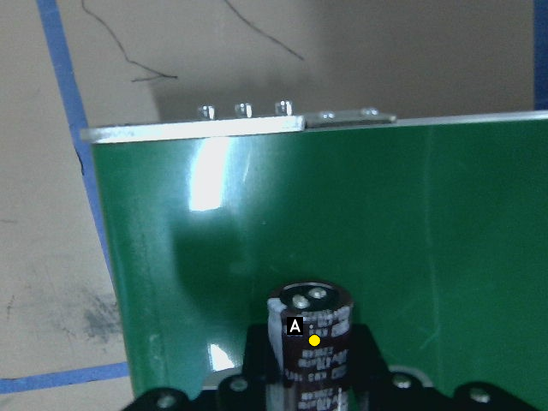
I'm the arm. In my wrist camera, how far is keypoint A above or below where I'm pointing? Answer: up: 0.6 in
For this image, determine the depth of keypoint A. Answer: ~5.2 in
